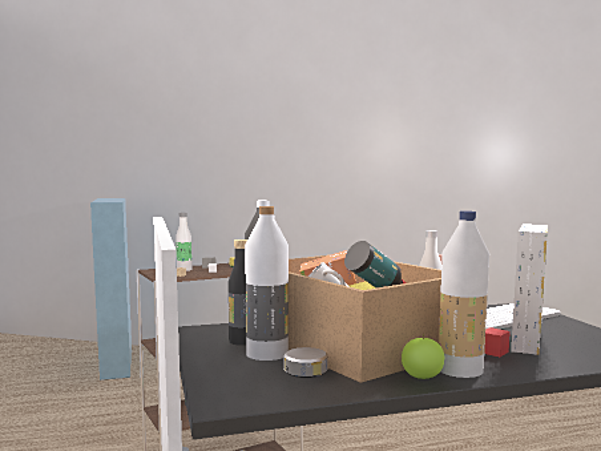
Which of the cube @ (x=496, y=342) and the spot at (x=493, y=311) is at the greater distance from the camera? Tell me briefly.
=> The spot at (x=493, y=311) is farther.
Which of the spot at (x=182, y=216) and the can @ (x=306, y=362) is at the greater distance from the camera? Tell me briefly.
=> The spot at (x=182, y=216) is farther.
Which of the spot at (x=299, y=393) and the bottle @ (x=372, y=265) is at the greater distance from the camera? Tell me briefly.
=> The bottle @ (x=372, y=265) is farther.
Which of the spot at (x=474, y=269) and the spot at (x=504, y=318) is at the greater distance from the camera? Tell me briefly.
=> The spot at (x=504, y=318) is farther.
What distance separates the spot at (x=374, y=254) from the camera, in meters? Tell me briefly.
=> I'd say 1.199 m.
